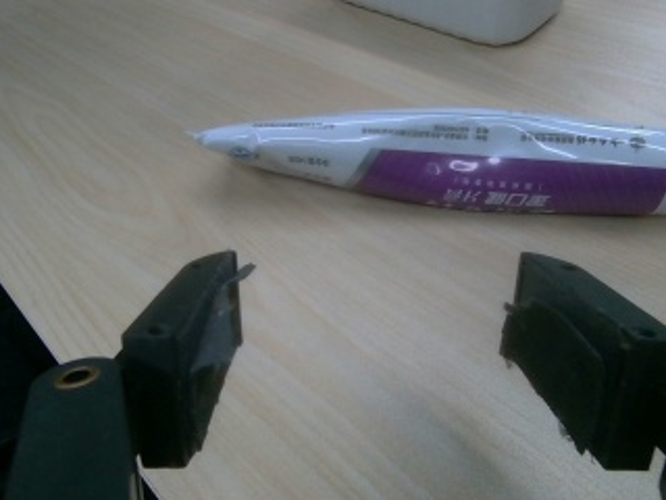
From where this photo was taken, how far away is the surface at column 373, row 267? That's 0.171 metres.
Camera-wise, the surface at column 232, row 151 or the surface at column 617, row 313, which is closer? It looks like the surface at column 617, row 313 is nearer.
Need the farther of the surface at column 498, row 107 and the surface at column 132, row 307 from the camera. The surface at column 498, row 107, I'd say.
Is the surface at column 61, row 313 less than 0.3 metres from the camera? Reply YES or NO. YES
